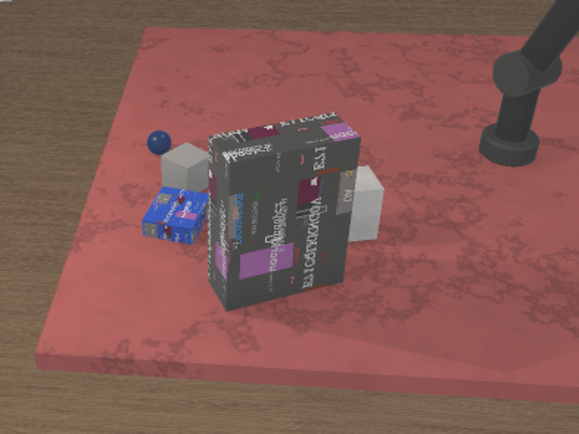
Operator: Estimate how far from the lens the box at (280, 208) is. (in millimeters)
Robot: about 916 mm
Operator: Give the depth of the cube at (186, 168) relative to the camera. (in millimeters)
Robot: about 1129 mm
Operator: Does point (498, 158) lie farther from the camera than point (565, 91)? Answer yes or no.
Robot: no
